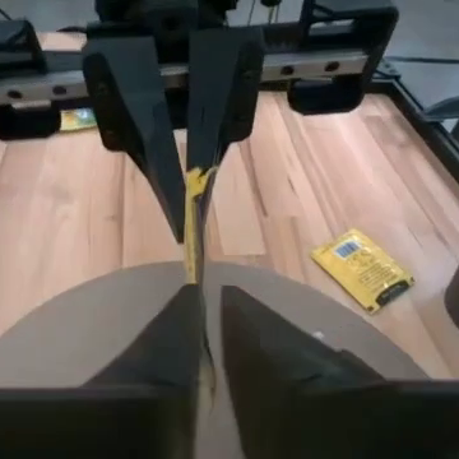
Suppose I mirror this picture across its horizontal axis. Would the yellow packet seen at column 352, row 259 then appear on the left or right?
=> right
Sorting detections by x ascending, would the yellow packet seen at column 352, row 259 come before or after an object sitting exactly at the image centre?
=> after
